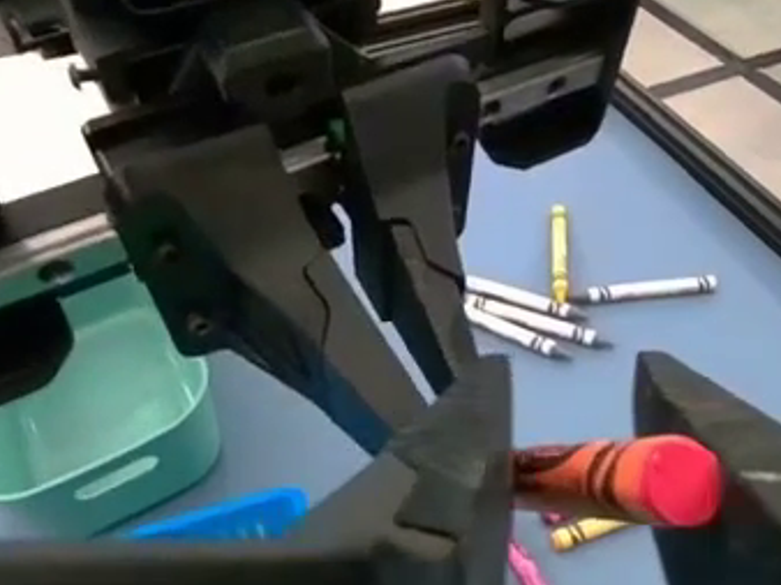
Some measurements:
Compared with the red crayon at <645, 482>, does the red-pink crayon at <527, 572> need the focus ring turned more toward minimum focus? no
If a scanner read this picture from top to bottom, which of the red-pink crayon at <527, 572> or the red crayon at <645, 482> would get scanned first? the red crayon
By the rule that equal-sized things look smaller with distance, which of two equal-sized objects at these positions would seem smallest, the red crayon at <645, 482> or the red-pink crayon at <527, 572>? the red-pink crayon
